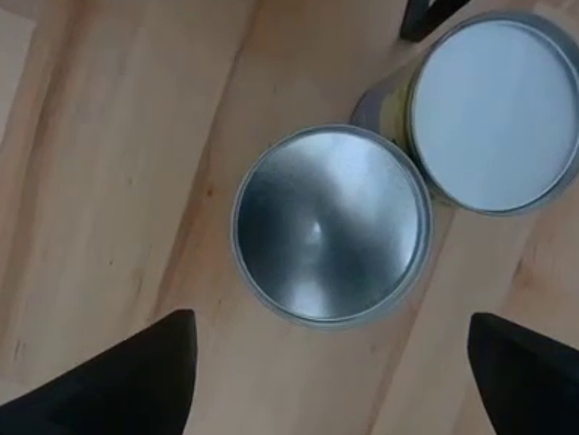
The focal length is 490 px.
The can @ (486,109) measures 69mm across.
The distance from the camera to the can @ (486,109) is 165mm.
